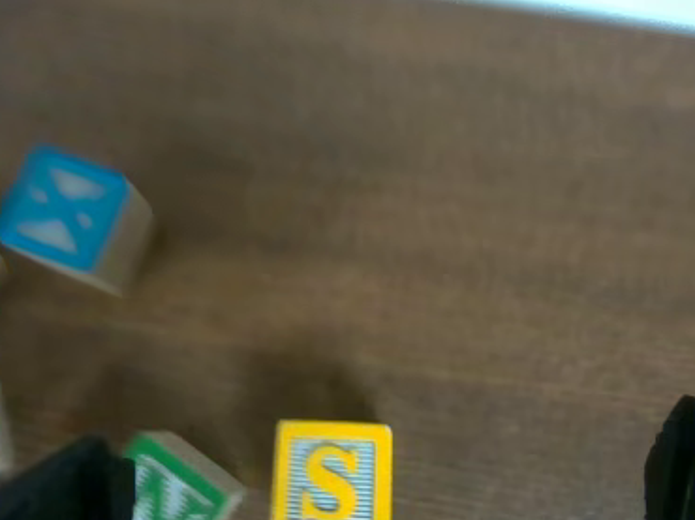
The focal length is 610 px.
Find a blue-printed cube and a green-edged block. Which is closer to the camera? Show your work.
Blue-printed cube: pixel (76, 216), depth: about 18.0 cm
Green-edged block: pixel (188, 494), depth: about 16.0 cm
Comparison: 16.0 < 18.0
Closer: green-edged block
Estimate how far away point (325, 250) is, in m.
0.213
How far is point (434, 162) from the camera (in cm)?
22.4
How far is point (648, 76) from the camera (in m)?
0.238
